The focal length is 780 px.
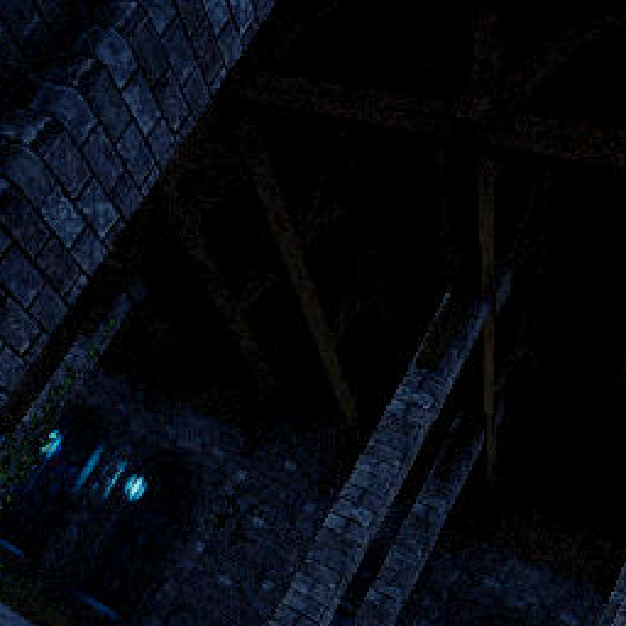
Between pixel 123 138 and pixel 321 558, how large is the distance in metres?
6.42

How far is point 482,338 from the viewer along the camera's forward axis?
11233 millimetres

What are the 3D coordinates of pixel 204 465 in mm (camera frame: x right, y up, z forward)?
(-2708, -3714, 18411)

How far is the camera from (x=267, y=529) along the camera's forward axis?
1731cm

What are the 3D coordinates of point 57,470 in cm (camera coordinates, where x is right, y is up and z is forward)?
(-679, -419, 1950)

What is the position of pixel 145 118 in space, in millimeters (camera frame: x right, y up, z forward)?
(-898, 999, 4058)

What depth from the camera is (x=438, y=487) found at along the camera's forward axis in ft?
43.9

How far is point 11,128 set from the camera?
3.52 m

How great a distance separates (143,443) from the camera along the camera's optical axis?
19.0m

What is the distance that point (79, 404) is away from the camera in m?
19.7

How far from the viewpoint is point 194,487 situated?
17852mm

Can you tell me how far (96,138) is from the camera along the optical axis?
3.77 metres

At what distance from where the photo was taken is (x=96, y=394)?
65.8 feet
